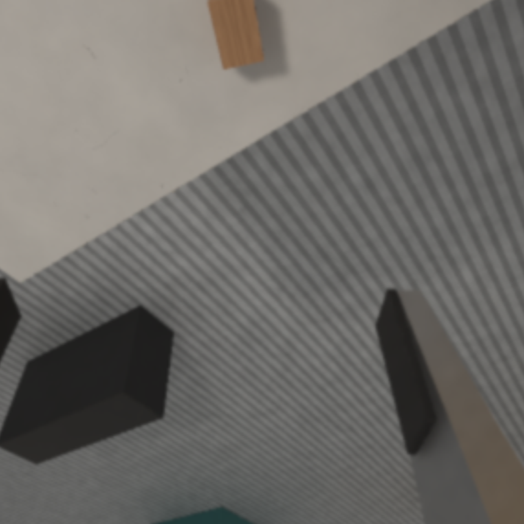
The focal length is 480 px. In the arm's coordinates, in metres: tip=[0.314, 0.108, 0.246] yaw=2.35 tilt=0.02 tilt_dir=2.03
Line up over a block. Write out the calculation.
Block: at (235, 26)
Going straight down, the gripper lands at: (221, 3)
Error right in the picture ≈ 0.009 m
Error up in the picture ≈ -0.015 m
Picture right, in the arm's axes = (cos(yaw), sin(yaw)) = (cos(2.35), sin(2.35)) = (-0.703, 0.711)
Picture up, in the arm's axes = (-sin(yaw), cos(yaw)) = (-0.711, -0.703)
Move = error right × picture right + error up × picture up = 0.009 × (-0.703, 0.711) + (-0.015) × (-0.711, -0.703) = (0.004, 0.017) m
Target = tip + move = (0.314, 0.108) + (0.004, 0.017) = (0.318, 0.125) m
Length of the move = √(0.004² + 0.017²) = 0.017 m
Lined up before moving (within 0.02 m)? 0.017 < 0.02, so yes
